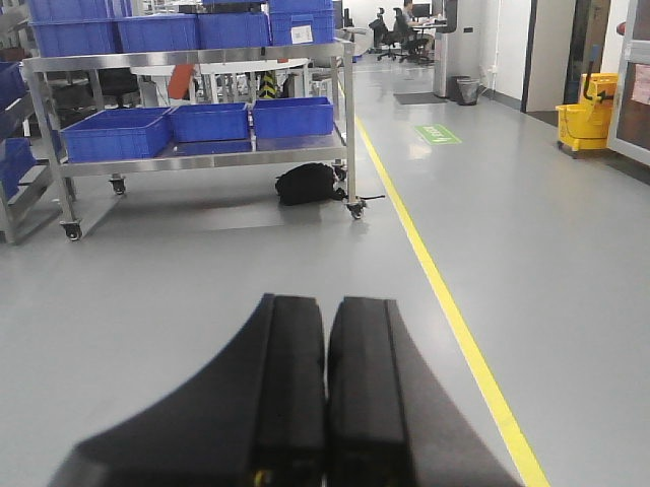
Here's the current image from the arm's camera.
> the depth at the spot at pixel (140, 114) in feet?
9.4ft
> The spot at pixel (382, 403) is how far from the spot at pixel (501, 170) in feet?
11.0ft
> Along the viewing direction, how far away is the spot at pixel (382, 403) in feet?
0.3ft
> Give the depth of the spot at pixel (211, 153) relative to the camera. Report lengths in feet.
8.1ft
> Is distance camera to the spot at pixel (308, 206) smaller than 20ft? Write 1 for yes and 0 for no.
1
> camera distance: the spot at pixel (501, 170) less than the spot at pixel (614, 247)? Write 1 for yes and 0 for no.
0
